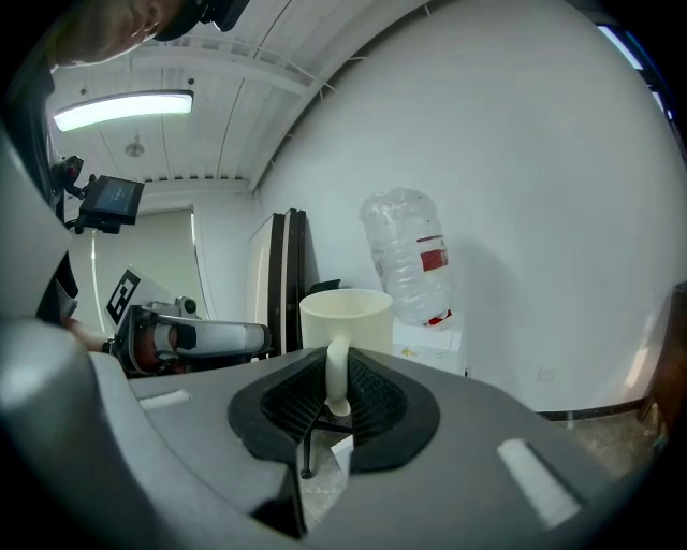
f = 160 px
In this image, the depth of the point at 404,202 is roughly 0.4 m.
The scene depth at the point at 317,235 is 1.4 m.
The camera is separated from the point at 341,228 by 1.2 m.
The point at 200,278 is at a depth of 1.8 m.
